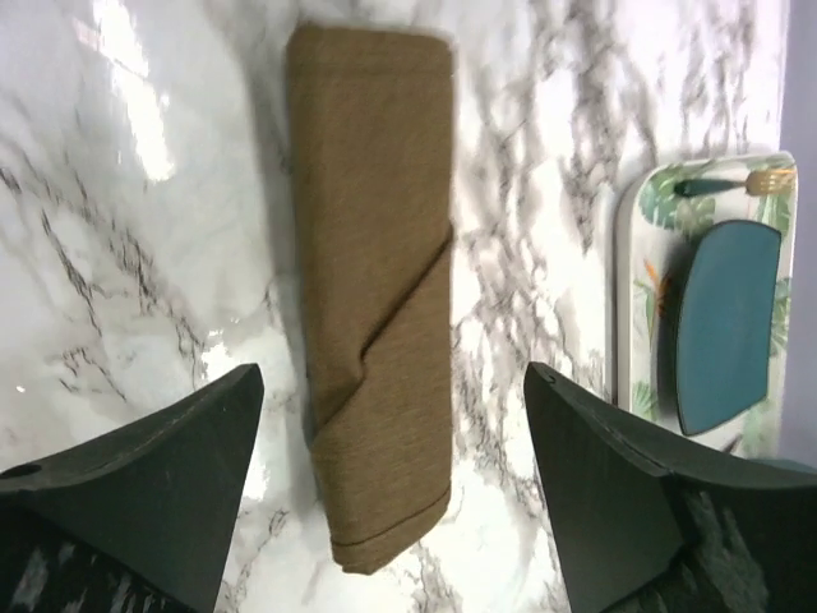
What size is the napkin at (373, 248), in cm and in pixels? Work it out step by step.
Real size ≈ 24.4 cm
Opposite edges: (369, 29), (380, 567)
Apparent size = √((380 − 369)² + (567 − 29)²) = 538 px
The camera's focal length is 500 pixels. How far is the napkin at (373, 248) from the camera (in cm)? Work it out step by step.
Distance from the camera = focal length × real size ÷ apparent size = 500 × 24.4 ÷ 538 = 22.7 cm
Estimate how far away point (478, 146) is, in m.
0.289
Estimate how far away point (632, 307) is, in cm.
38.8
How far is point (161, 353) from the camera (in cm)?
20.8
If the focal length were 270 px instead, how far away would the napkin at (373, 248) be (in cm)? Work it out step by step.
Distance from the camera = focal length × real size ÷ apparent size = 270 × 24.4 ÷ 538 = 12.2 cm
